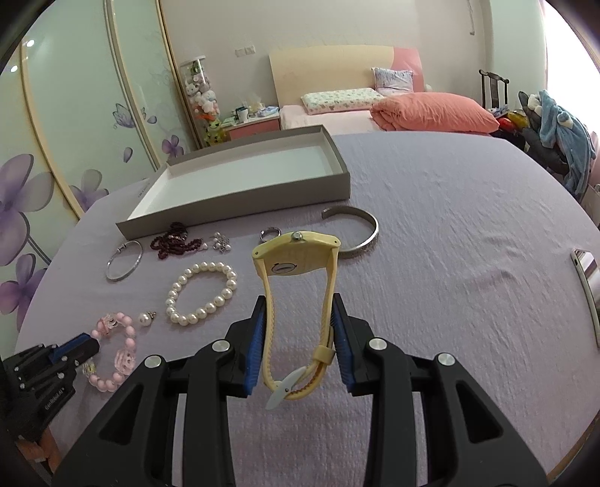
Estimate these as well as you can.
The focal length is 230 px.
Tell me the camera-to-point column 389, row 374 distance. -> It's about 5.9 centimetres away.
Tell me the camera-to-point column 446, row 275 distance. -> It's about 16.7 centimetres away.
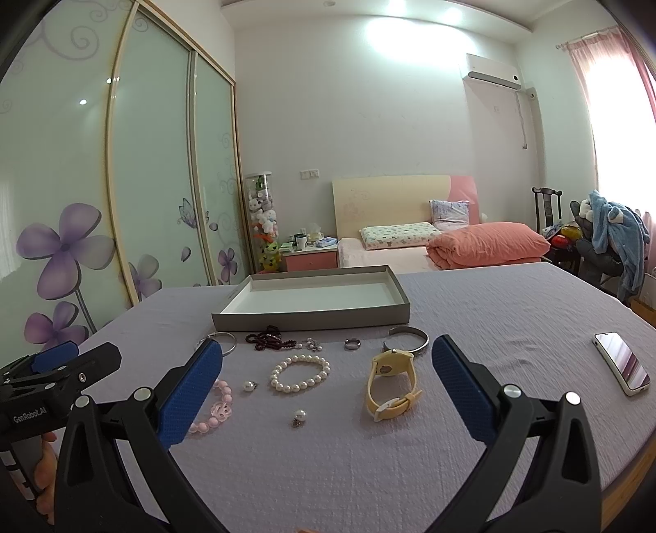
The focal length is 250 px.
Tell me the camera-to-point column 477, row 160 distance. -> It's about 216.8 centimetres away.
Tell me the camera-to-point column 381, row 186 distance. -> It's about 224.4 centimetres away.
